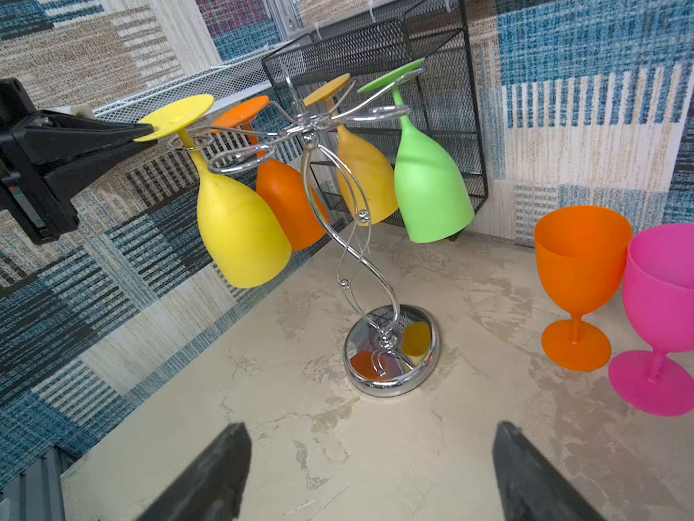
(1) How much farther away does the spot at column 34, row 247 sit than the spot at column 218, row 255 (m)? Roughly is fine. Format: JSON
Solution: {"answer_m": 0.17}
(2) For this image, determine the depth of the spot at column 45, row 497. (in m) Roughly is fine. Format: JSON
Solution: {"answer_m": 0.52}
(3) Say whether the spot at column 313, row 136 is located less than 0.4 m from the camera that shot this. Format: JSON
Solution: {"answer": true}
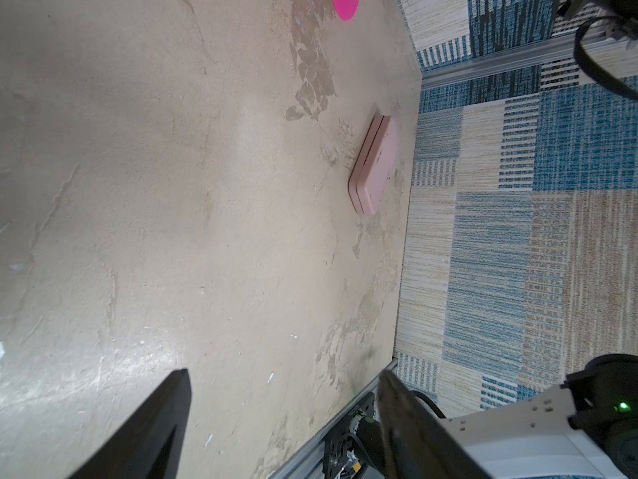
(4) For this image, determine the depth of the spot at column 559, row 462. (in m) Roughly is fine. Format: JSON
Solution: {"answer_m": 0.31}
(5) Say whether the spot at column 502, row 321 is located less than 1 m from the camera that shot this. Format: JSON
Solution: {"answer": true}
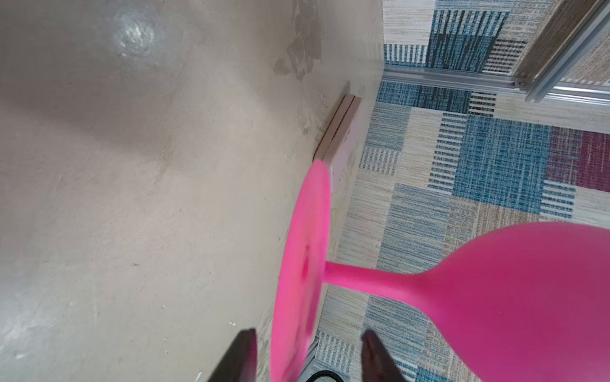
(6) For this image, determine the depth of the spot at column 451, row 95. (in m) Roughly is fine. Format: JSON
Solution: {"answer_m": 0.77}
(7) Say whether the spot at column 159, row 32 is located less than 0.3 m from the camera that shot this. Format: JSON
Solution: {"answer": true}
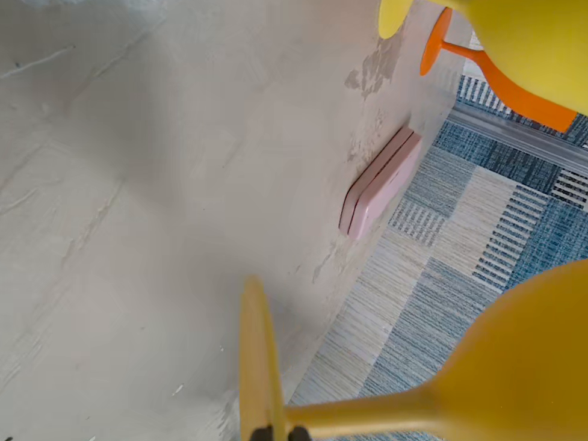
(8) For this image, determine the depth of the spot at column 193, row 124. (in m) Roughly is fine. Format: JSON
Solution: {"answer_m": 0.19}
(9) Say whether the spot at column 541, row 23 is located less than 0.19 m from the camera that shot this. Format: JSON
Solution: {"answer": false}
